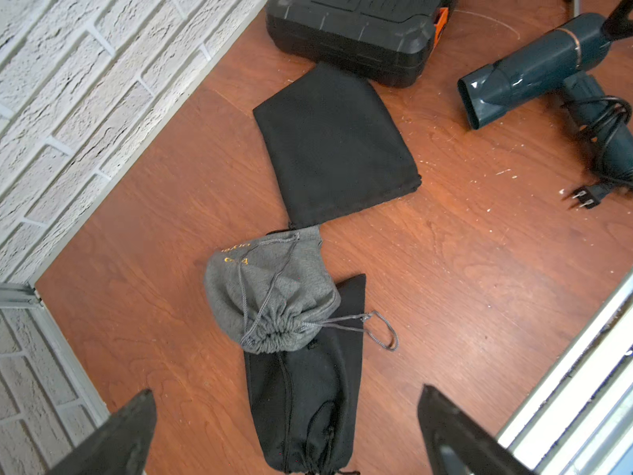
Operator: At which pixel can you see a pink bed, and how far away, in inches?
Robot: This image doesn't seem to have a pink bed in it.
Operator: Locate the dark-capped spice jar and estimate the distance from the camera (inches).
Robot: I can't answer that: there isn't a dark-capped spice jar in the photo.
